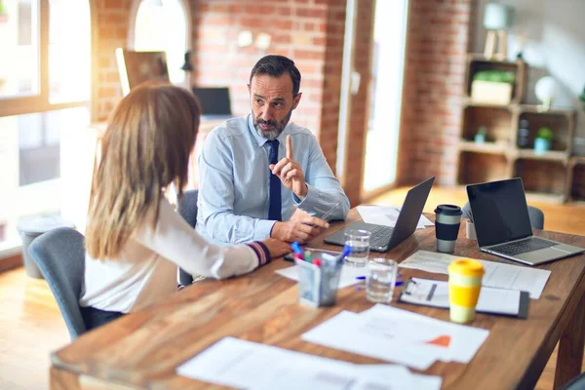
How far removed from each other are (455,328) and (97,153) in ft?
9.95

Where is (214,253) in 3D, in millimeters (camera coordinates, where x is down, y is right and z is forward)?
(155, -210, 2092)

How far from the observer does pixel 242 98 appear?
5688 mm

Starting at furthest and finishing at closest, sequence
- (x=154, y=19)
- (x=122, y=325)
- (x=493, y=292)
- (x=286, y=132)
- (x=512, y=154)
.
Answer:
(x=512, y=154) → (x=154, y=19) → (x=286, y=132) → (x=493, y=292) → (x=122, y=325)

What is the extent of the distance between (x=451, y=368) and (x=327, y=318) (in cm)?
36

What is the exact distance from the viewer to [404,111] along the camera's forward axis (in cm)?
753

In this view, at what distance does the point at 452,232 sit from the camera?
2.61 meters

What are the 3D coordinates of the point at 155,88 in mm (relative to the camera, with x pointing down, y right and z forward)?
(-281, -360, 2055)

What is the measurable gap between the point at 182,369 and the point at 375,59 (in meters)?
5.74

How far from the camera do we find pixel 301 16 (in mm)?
5512

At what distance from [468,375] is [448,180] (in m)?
6.28

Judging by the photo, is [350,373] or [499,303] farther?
[499,303]

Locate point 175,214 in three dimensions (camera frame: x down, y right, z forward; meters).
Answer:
(0.05, -0.31, 2.05)

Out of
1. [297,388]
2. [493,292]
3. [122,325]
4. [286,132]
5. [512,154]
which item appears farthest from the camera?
[512,154]

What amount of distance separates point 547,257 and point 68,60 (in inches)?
122

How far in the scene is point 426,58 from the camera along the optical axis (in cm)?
769

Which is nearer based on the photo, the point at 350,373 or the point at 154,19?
the point at 350,373

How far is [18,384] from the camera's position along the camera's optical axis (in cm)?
306

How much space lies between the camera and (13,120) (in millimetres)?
4344

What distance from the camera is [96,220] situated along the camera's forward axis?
2043 millimetres

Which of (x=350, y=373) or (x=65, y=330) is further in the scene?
(x=65, y=330)

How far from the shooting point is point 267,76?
9.71ft

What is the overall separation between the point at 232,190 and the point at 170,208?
866 mm
